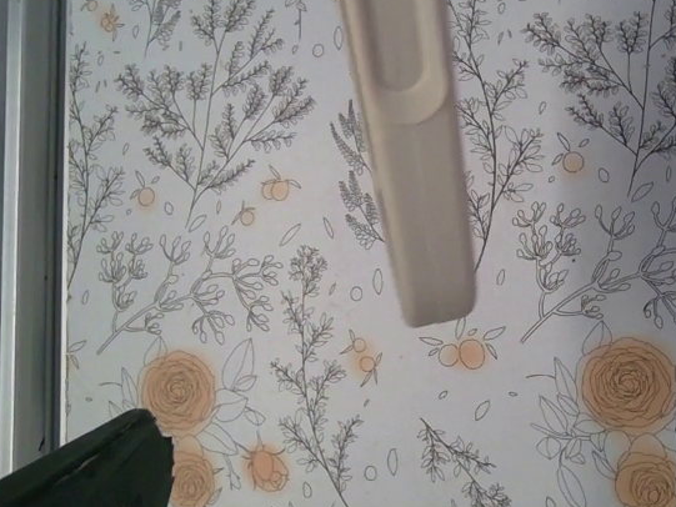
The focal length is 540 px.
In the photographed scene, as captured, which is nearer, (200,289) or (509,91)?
(509,91)

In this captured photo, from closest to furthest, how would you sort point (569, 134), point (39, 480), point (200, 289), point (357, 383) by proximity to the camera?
1. point (39, 480)
2. point (569, 134)
3. point (357, 383)
4. point (200, 289)

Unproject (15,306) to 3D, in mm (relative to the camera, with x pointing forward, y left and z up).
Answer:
(294, 160, -27)

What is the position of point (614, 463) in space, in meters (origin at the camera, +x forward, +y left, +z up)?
(0.206, -0.113, -0.087)

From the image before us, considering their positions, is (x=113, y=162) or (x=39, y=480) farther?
(x=113, y=162)

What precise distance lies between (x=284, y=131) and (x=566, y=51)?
0.438 feet

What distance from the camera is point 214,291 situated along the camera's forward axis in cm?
26.5

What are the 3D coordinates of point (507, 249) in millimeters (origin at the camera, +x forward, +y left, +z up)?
(224, -74, 2)

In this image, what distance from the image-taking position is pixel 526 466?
21.7 centimetres

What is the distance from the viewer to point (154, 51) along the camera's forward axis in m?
0.283

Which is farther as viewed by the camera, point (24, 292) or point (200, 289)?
point (24, 292)

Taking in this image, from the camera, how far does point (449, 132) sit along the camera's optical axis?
67mm

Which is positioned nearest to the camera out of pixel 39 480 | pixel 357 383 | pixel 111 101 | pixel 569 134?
pixel 39 480

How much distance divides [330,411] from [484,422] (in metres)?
0.068

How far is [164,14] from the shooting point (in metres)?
0.283

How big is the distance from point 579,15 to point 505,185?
0.269 ft

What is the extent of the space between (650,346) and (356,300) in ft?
0.414

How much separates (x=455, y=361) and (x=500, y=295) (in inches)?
1.36

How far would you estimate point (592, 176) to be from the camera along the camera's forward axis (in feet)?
0.707

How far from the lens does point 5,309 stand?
0.296m

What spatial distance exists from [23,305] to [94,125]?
9.8 centimetres

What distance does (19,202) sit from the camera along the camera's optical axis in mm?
298

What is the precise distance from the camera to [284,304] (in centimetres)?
25.4
